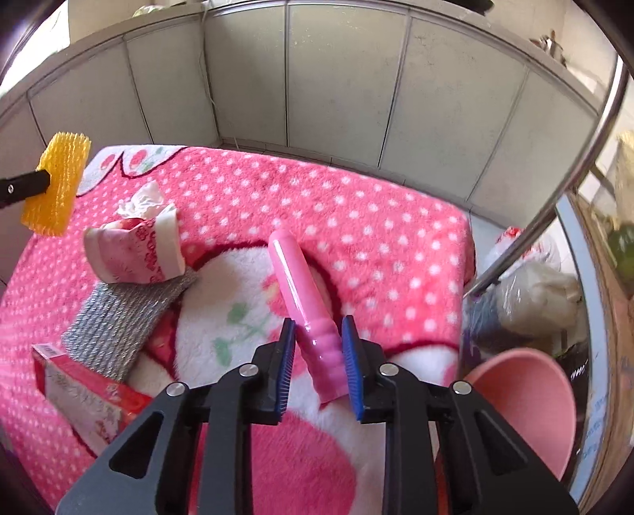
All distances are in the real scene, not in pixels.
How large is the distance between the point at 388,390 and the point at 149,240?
144 millimetres

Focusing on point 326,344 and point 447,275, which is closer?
point 326,344

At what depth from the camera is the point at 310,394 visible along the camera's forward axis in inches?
4.81

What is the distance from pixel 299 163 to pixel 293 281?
0.123 meters

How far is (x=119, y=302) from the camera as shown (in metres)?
0.134

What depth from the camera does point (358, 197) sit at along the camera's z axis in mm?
192

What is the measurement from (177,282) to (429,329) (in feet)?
0.542

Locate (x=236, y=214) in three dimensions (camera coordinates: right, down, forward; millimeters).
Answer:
(-66, -39, 188)

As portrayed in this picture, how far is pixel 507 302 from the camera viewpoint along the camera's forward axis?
0.378 metres

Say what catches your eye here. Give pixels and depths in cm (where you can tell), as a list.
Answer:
- pink basin [523,400]
- silver mesh cloth [119,325]
- slanted metal rail [561,197]
- red-and-white box [87,396]
- net [56,182]
- crumpled tissue [143,198]: 16.6 cm

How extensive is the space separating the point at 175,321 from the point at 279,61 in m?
0.915

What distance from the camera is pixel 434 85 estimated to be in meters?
0.555

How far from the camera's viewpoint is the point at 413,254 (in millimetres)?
168

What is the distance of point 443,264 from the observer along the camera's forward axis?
0.155 metres

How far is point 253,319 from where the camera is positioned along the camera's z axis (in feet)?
0.477

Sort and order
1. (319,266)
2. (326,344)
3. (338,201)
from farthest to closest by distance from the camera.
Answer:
(338,201)
(319,266)
(326,344)

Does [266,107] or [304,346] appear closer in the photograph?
[304,346]

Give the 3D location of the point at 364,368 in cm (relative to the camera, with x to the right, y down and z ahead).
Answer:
(1.7, 3.8, 8.1)
